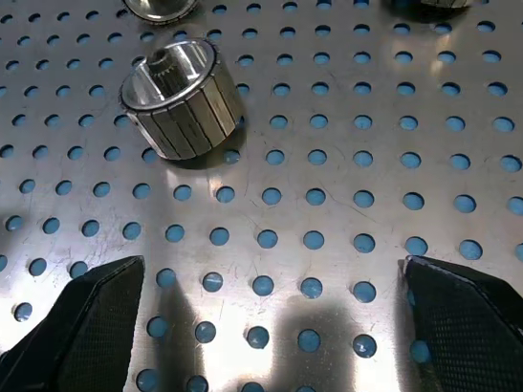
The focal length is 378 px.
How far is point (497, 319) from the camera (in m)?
0.067
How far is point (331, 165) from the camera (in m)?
0.127
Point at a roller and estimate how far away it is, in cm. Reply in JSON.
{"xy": [181, 96], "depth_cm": 11.4}
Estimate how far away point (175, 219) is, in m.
0.128
